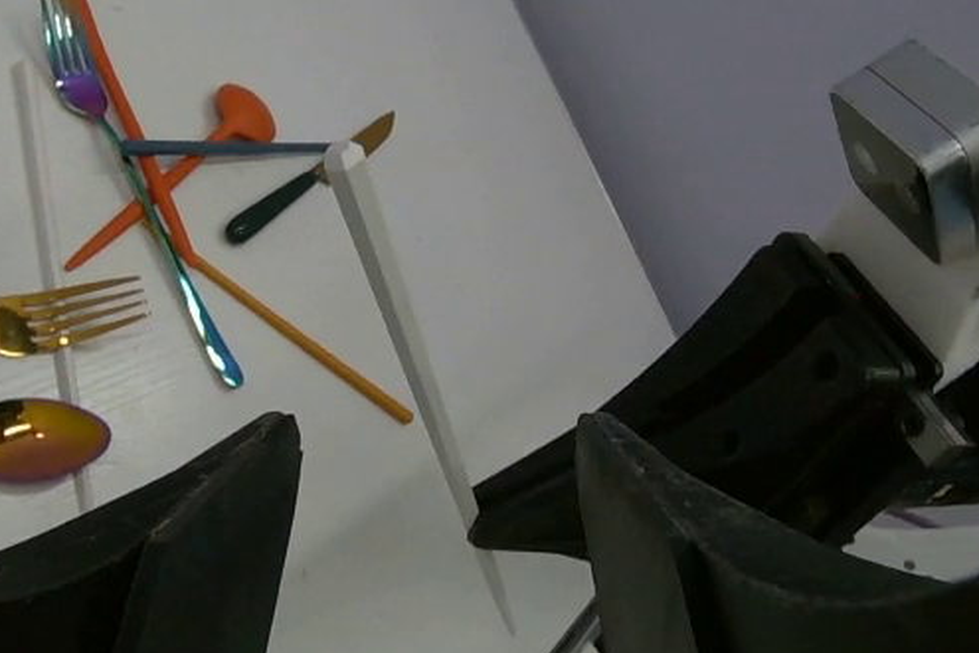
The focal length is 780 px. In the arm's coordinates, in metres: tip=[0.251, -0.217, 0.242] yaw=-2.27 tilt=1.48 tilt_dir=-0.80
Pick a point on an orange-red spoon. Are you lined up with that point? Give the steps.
Orange-red spoon: at (244, 113)
Where the gripper would land, going straight down: (33, 616)
Error right in the image ≈ 0.034 m
Error up in the image ≈ 0.282 m
Image right, in the arm's axes = (cos(yaw), sin(yaw)) = (cos(-2.27), sin(-2.27)) = (-0.644, -0.765)
Image up, in the arm's axes = (-sin(yaw), cos(yaw)) = (0.765, -0.644)
Move = error right · image right + error up · image up = 0.034 · (-0.644, -0.765) + 0.282 · (0.765, -0.644) = (0.194, -0.208) m
Goal = tip + move = (0.251, -0.217) + (0.194, -0.208) = (0.445, -0.425) m
Length of the move = √(0.194² + (-0.208)²) = 0.284 m
Lined up (within 0.02 m)? 0.284 ≥ 0.02, so no
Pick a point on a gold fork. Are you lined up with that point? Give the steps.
Gold fork: at (18, 325)
Where the gripper would land, going straight down: (33, 616)
Error right in the image ≈ -0.038 m
Error up in the image ≈ 0.110 m
Image right, in the arm's axes = (cos(yaw), sin(yaw)) = (cos(-2.27), sin(-2.27)) = (-0.644, -0.765)
Image up, in the arm's axes = (-sin(yaw), cos(yaw)) = (0.765, -0.644)
Move = error right · image right + error up · image up = -0.038 · (-0.644, -0.765) + 0.110 · (0.765, -0.644) = (0.109, -0.042) m
Goal = tip + move = (0.251, -0.217) + (0.109, -0.042) = (0.360, -0.259) m
Length of the move = √(0.109² + (-0.042)²) = 0.117 m
Lined up (within 0.02 m)? 0.117 ≥ 0.02, so no
